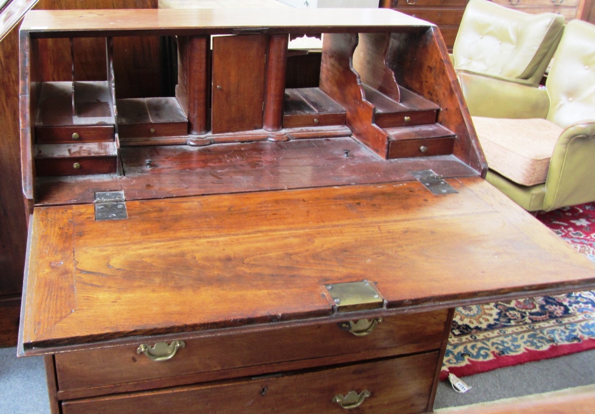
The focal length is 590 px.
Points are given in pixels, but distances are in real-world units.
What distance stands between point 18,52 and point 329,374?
1213 millimetres

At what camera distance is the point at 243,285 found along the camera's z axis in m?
1.11

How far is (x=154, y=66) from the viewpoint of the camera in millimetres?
2008

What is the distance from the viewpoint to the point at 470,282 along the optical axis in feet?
3.82

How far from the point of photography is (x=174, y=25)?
153 centimetres

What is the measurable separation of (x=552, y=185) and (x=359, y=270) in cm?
183

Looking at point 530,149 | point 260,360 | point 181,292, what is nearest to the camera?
point 181,292

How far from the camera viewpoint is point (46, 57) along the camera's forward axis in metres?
1.84

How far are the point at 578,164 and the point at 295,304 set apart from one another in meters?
2.07

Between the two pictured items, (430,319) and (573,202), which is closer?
(430,319)

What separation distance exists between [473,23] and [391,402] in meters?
2.83

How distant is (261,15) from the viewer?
69.7 inches

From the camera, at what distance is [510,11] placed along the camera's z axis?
350cm

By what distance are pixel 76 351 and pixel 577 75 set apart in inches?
114

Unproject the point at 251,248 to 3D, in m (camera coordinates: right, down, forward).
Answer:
(-0.09, 0.08, 1.22)

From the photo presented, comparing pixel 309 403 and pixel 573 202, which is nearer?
pixel 309 403

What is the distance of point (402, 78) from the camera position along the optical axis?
193 cm

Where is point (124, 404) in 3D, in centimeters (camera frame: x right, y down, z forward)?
(-36, 40, 122)

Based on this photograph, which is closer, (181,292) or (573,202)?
(181,292)

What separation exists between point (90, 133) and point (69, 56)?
495 millimetres

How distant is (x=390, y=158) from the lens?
67.8 inches

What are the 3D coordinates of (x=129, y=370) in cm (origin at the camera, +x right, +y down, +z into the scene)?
(-34, 33, 118)

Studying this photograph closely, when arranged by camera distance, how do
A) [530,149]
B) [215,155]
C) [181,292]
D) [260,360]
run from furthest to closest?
[530,149] → [215,155] → [260,360] → [181,292]
